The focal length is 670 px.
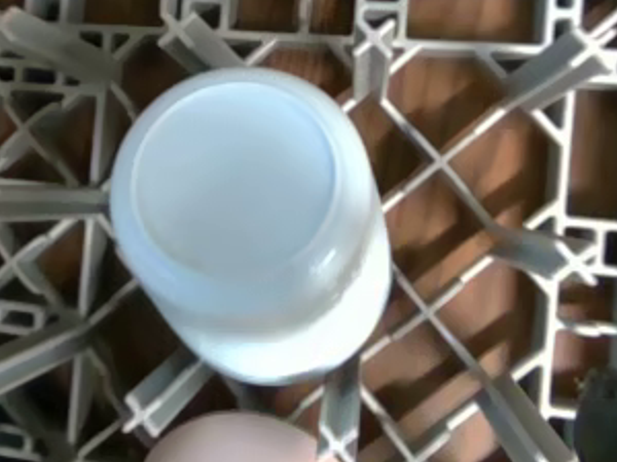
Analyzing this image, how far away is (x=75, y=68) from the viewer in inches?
8.91

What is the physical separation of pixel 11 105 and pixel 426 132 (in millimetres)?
165

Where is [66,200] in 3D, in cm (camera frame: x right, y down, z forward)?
(-8.8, -1.1, 23.5)

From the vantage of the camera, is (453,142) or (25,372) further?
(453,142)

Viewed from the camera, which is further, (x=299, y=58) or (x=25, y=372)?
(x=299, y=58)

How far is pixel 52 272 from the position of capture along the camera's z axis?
0.264 metres

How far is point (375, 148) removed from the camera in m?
0.257

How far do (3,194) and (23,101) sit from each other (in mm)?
66

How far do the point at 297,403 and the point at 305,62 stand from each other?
0.420ft

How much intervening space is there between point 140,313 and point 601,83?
18.9cm

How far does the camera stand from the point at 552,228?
24.8 cm

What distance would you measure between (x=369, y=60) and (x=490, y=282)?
0.093 m

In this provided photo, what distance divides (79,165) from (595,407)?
0.722ft

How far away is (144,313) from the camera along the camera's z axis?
0.862ft

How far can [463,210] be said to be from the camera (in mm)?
258

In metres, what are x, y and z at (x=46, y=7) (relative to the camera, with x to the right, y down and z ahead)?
(-0.108, -0.092, 0.259)

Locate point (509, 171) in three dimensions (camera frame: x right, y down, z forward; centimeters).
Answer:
(7.3, -2.3, 25.5)

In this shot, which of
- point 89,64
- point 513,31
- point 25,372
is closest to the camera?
point 25,372

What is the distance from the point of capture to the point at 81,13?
0.854 ft

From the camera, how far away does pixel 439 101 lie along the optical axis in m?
0.256

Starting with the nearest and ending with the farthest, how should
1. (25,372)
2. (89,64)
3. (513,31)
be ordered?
(25,372), (89,64), (513,31)

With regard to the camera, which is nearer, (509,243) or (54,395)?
(509,243)

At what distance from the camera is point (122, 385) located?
26.6 centimetres
